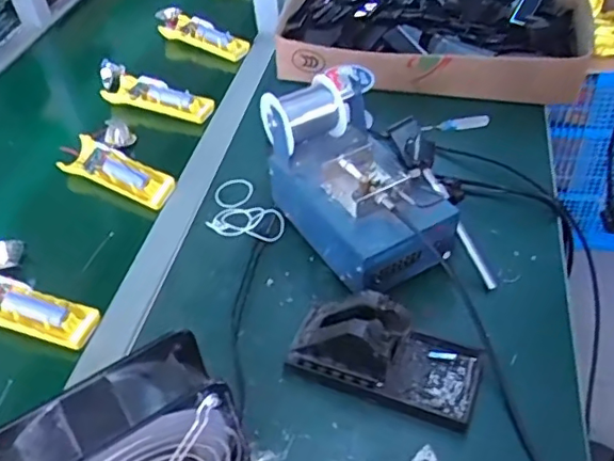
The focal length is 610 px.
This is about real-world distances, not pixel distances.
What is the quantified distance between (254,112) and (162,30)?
0.414 m

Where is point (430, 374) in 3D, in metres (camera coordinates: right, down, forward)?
(0.107, 0.124, 0.524)

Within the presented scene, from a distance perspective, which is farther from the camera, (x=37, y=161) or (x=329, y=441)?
(x=37, y=161)

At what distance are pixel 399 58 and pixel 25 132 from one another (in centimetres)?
68.8

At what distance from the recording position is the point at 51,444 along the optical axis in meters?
0.346

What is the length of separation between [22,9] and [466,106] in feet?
2.468

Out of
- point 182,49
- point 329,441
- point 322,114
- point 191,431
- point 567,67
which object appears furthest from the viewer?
point 182,49

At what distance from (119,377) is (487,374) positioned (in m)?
0.308

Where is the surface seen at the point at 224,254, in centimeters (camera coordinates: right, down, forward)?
(-8.7, 2.5, 63.7)

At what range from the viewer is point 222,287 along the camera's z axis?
0.601m

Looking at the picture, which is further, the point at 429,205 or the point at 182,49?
the point at 182,49

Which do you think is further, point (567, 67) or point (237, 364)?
point (567, 67)

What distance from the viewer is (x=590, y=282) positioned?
690 millimetres

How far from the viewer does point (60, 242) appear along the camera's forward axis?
1116mm

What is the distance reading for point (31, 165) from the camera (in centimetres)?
108.5

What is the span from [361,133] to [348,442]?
322mm

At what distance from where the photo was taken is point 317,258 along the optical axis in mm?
628

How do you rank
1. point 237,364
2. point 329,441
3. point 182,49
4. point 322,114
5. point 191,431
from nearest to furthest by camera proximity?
point 191,431 → point 329,441 → point 237,364 → point 322,114 → point 182,49

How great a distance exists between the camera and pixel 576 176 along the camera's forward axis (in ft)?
4.861

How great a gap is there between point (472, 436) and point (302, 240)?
26.2cm

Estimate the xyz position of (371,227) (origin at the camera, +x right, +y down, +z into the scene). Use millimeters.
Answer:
(59, -2, 558)

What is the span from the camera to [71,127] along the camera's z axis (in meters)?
1.165

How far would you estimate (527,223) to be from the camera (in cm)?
65.5
